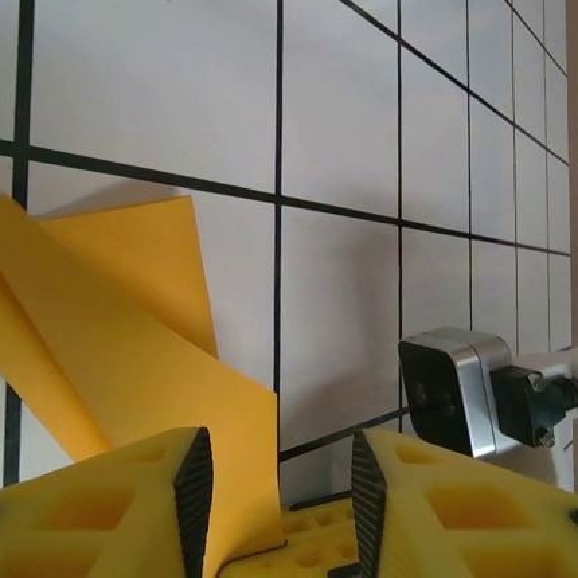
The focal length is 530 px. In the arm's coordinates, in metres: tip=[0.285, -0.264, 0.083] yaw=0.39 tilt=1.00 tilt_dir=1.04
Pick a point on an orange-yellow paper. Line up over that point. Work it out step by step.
Orange-yellow paper: pixel (140, 382)
Where the gripper would land: (65, 400)
Gap right in the picture ≈ 0.021 m
Gap up in the picture ≈ 0.002 m
Picture right, in the arm's axes = (cos(yaw), sin(yaw)) = (cos(0.39), sin(0.39)) = (0.925, 0.380)
Picture up, in the arm's axes = (-sin(yaw), cos(yaw)) = (-0.380, 0.925)
Move = gap right · picture right + gap up · picture up = 0.021 · (0.925, 0.380) + 0.002 · (-0.380, 0.925) = (0.019, 0.010) m
Target = tip + move = (0.285, -0.264) + (0.019, 0.010) = (0.304, -0.254) m
Length of the move = √(0.019² + 0.010²) = 0.021 m
Already lined up (within 0.02 m)? 0.021 ≥ 0.02, so no
